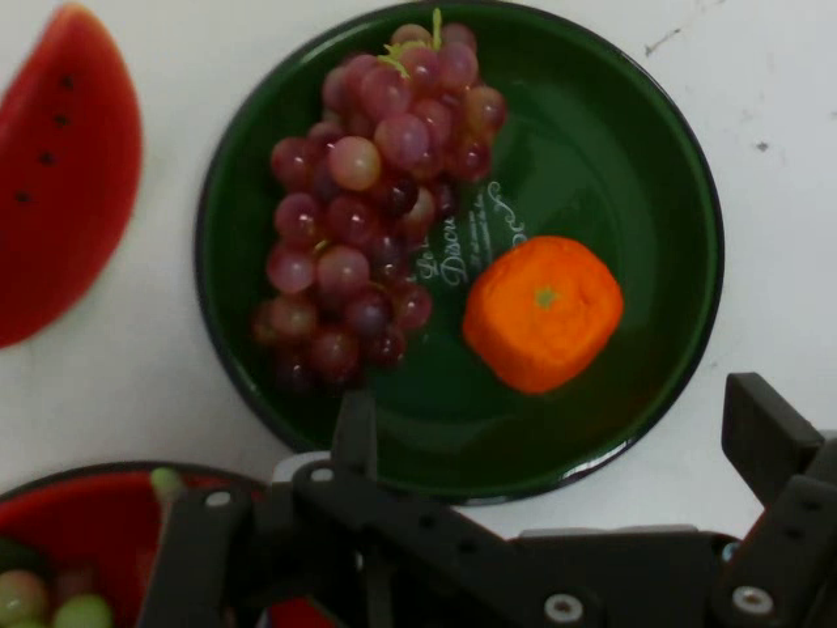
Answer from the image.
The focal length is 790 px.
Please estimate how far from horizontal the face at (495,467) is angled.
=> 55°
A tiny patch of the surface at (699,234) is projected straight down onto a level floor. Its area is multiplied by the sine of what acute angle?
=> 35°
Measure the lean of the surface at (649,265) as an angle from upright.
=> 56°
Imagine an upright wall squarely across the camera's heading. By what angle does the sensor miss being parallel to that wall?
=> 76°
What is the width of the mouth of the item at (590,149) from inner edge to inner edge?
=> 20.9 cm
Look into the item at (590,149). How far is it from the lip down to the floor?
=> 3.3 cm
